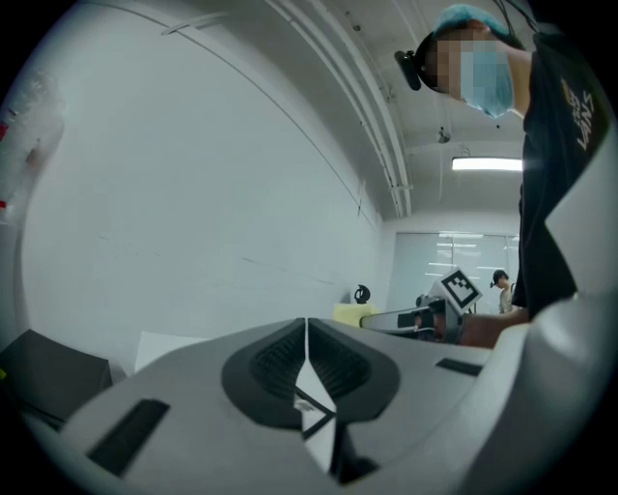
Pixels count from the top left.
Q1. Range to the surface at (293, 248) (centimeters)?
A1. It's about 100.2 centimeters away.

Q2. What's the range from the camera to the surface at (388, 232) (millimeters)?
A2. The depth is 2764 millimeters.

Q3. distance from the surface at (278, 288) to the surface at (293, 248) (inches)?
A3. approx 11.2 inches

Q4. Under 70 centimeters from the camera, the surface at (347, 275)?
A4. No.

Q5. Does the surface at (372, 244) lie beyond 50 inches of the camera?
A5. Yes.

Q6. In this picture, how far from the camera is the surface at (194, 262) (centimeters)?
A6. Around 55.3 centimeters.

